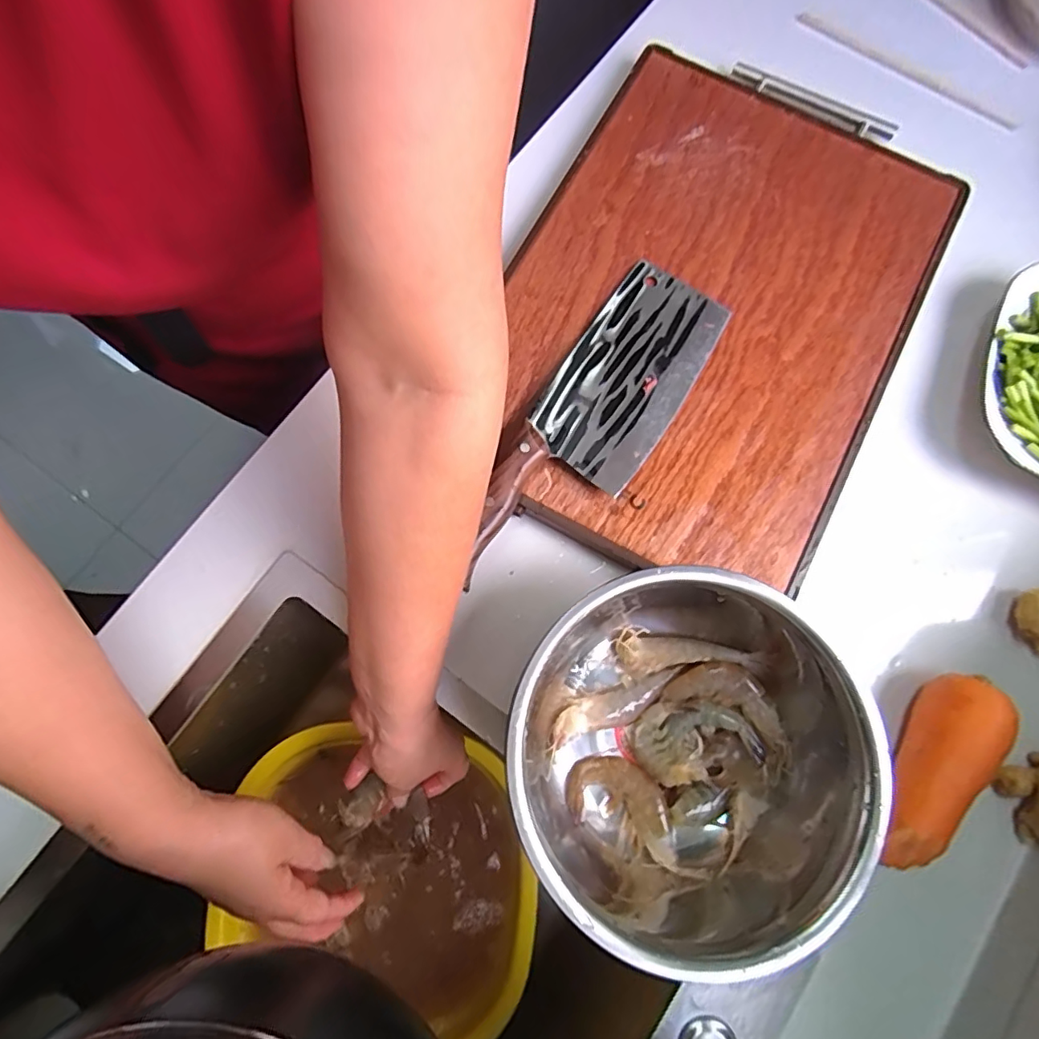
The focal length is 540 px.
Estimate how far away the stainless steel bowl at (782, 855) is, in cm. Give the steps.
Endpoints: (699, 567), (699, 984)
True size ≈ 26.0 cm
Size in pixels = 984 − 567 = 417 px
Depth = focal length × true size / size in pixels = 540 × 26.0 / 417 = 33.7 cm
